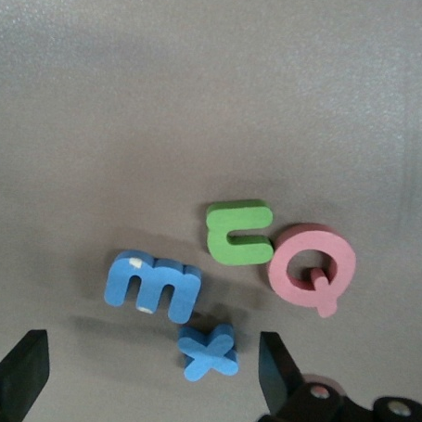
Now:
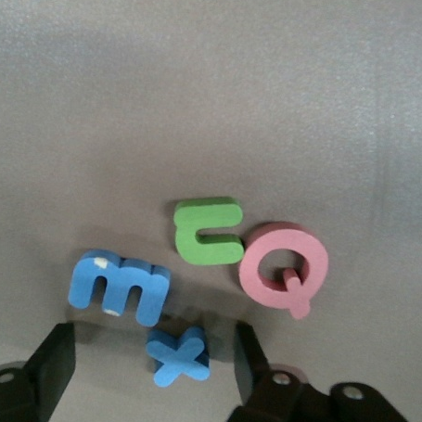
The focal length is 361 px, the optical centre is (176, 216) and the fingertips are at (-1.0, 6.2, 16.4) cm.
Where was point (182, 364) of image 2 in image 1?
[212, 360]
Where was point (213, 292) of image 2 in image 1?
[242, 291]
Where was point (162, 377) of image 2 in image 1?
[192, 372]
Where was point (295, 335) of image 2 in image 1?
[321, 332]
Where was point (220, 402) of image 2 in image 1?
[246, 396]
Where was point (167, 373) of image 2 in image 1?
[197, 368]
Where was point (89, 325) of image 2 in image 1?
[122, 321]
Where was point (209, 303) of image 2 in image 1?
[237, 301]
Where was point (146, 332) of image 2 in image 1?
[176, 328]
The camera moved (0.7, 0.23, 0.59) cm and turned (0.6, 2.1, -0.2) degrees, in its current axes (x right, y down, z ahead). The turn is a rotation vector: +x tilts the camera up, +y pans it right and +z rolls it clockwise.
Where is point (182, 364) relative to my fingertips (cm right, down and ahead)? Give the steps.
Match in image 1: (212, 360)
Lens distortion: small
With the camera's turn undone = (212, 360) rotated by (-0.6, -2.1, 0.2) degrees = (198, 364)
Parallax in x = 198 − 182 = 16 px
Pixels from centre = 198 − 176 = 22 px
Depth = (focal length × move right − pixels from centre × move ahead) ÷ parallax = (361 × 0.7 − 22 × 0.59) ÷ 16 = (252.7 − 12.98) ÷ 16 = 239.72 ÷ 16 = 15.0 cm
Right of the camera = (x − centre x) × depth ÷ focal length = (182 − 176) × 15.0 ÷ 361 = 0.2 cm
Down from the camera = (y − centre y) × depth ÷ focal length = (364 − 216) × 15.0 ÷ 361 = 6.1 cm
Offset = (right, down, depth) − fingertips = (0.2, 6.1, 15.0) − (-1.0, 6.2, 16.4) = (1.2, -0.1, -1.4) cm
Between the fingers? yes
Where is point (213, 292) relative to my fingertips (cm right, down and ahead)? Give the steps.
Match in image 1: (242, 291)
Lens distortion: small
With the camera's turn undone = (242, 291) rotated by (-0.6, -2.1, 0.2) degrees = (228, 295)
Parallax in x = 228 − 213 = 15 px
Pixels from centre = 228 − 176 = 52 px
Depth = (focal length × move right − pixels from centre × move ahead) ÷ parallax = (361 × 0.7 − 52 × 0.59) ÷ 15 = (252.7 − 30.68) ÷ 15 = 222.02 ÷ 15 = 14.8 cm
Right of the camera = (x − centre x) × depth ÷ focal length = (213 − 176) × 14.8 ÷ 361 = 1.5 cm
Down from the camera = (y − centre y) × depth ÷ focal length = (292 − 216) × 14.8 ÷ 361 = 3.1 cm
Offset = (right, down, depth) − fingertips = (1.5, 3.1, 14.8) − (-1.0, 6.2, 16.4) = (2.5, -3.1, -1.6) cm
Between the fingers? no
